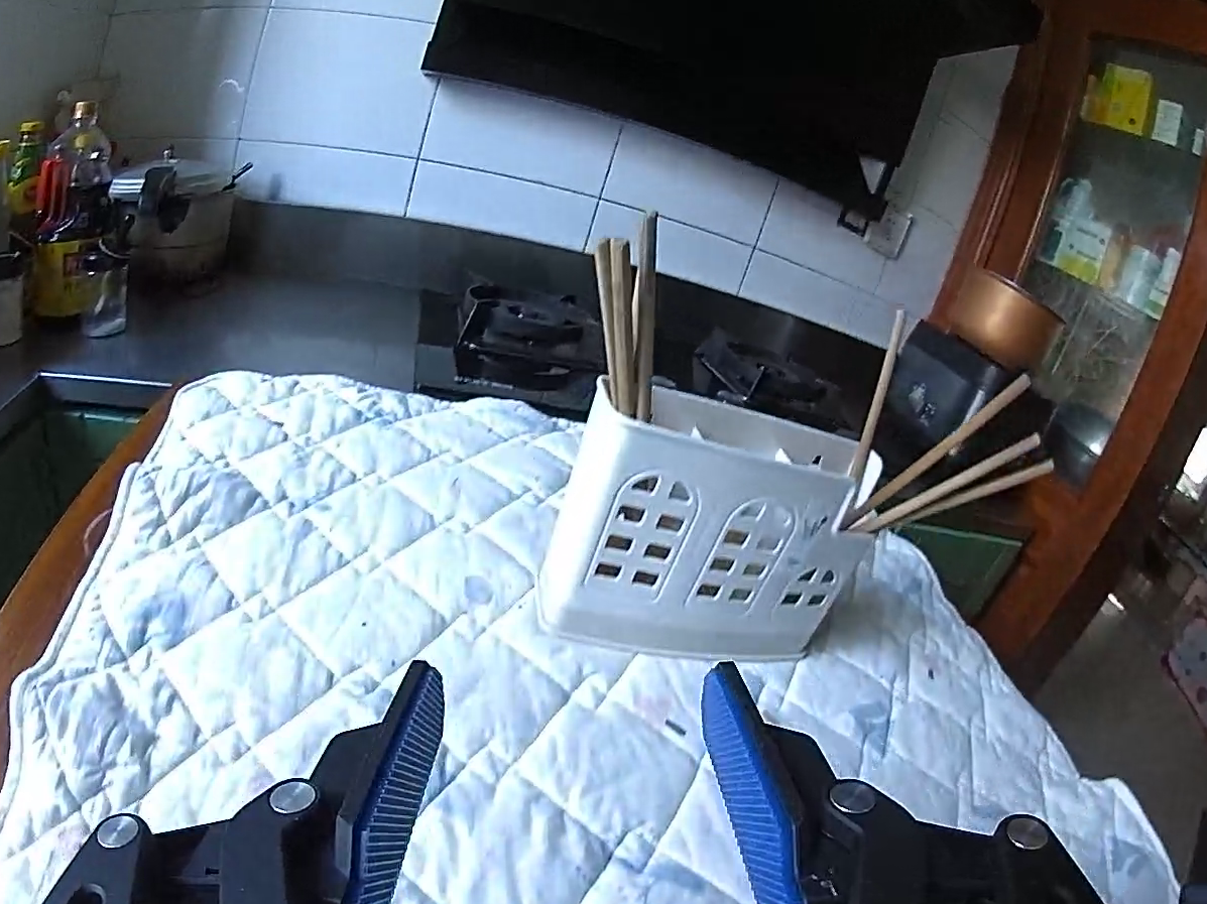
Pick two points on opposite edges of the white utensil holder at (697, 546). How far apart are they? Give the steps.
Actual size ≈ 15.8 cm
Opposite edges: (681, 655), (745, 410)
Apparent size = √((745 - 681)² + (655 - 410)²) = 253 px
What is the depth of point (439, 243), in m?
0.994
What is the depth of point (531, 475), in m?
0.524
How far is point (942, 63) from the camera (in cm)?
90.9
